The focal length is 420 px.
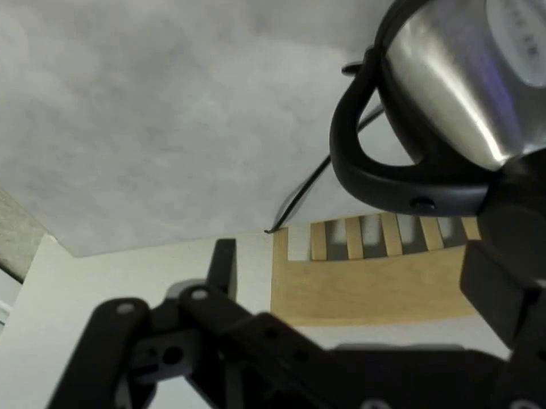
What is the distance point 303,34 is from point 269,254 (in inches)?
16.31

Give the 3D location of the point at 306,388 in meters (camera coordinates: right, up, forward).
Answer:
(0.006, -0.033, 0.074)

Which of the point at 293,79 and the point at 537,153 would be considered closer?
the point at 537,153

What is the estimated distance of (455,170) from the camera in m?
0.302

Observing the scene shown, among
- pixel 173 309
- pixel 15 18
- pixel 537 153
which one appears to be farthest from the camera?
pixel 15 18

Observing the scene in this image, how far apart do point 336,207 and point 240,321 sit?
57.7cm

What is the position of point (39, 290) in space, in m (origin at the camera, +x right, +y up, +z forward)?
(-0.492, -0.182, 0.882)

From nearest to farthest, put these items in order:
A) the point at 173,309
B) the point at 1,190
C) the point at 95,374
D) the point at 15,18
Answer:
1. the point at 95,374
2. the point at 173,309
3. the point at 15,18
4. the point at 1,190

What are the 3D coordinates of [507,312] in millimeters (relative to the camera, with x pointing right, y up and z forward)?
(74, -34, 131)

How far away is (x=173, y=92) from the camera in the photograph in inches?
19.90

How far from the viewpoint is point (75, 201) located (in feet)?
2.181

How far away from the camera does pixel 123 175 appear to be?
0.616 meters

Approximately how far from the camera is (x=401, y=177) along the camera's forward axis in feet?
1.006

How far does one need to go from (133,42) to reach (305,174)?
28.2 cm

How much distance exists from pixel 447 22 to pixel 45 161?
53.8cm

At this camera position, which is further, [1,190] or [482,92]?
[1,190]

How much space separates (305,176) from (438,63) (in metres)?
0.301

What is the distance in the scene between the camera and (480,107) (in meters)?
0.303

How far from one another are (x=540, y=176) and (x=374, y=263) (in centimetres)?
38.7

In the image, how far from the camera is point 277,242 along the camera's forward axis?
71.8cm

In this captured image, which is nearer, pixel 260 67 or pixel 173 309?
pixel 173 309

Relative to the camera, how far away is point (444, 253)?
617 mm

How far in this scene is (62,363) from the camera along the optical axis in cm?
76.7
